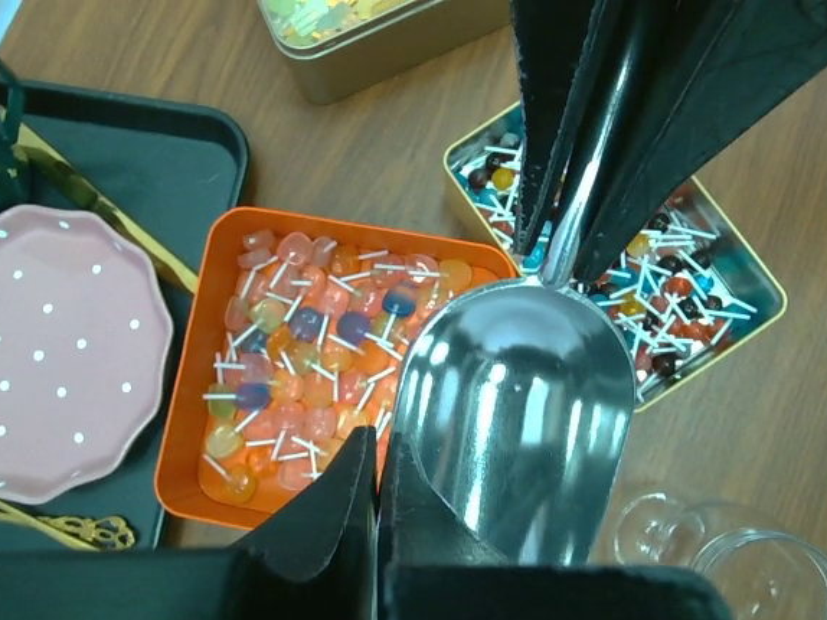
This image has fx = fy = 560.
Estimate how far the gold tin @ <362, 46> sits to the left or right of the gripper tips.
Left by 2.2 cm.
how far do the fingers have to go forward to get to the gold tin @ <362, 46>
Around 29.7 cm.
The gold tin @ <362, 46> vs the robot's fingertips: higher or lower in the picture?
Higher.
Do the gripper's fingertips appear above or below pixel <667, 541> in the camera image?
Above.
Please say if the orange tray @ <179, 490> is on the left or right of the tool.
Left.
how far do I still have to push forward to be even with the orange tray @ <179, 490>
Around 8.3 cm.
